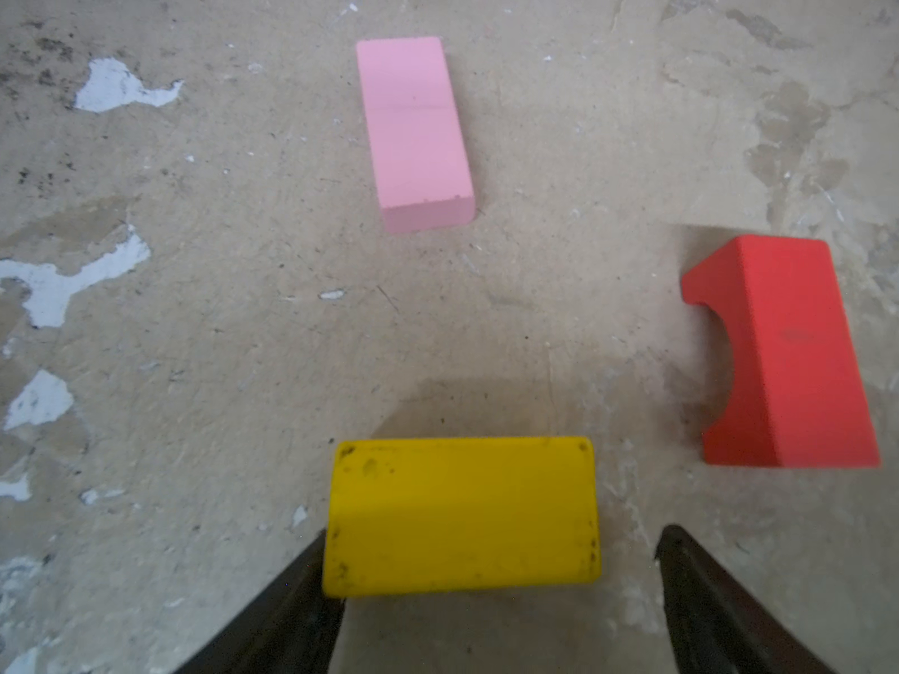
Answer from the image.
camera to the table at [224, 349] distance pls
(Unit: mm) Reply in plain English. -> The table at [224, 349] lies at roughly 111 mm from the camera.
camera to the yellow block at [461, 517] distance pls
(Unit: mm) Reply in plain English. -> The yellow block at [461, 517] lies at roughly 81 mm from the camera.
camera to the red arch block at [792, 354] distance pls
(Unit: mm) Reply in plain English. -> The red arch block at [792, 354] lies at roughly 101 mm from the camera.
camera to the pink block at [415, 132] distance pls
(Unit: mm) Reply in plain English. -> The pink block at [415, 132] lies at roughly 121 mm from the camera.
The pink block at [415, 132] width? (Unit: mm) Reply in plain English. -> Side to side, the width of the pink block at [415, 132] is about 29 mm.
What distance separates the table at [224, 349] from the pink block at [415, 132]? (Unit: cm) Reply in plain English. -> The distance separating the table at [224, 349] and the pink block at [415, 132] is roughly 8 cm.
